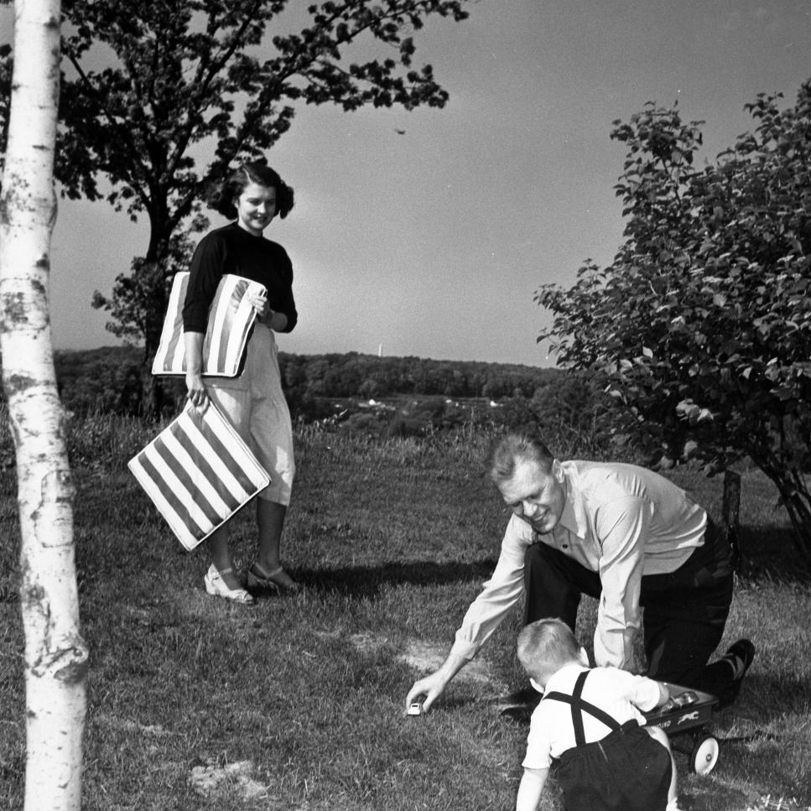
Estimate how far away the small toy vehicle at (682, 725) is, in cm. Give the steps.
Edges: (695, 690), (695, 775)
Actual size ≈ 30.9 cm
Size in pixels = 775 - 690 = 85 px
Focal length ≈ 1160 px
Depth = focal length * actual size / size in pixels = 1160 * 30.9 / 85 = 421.7 cm
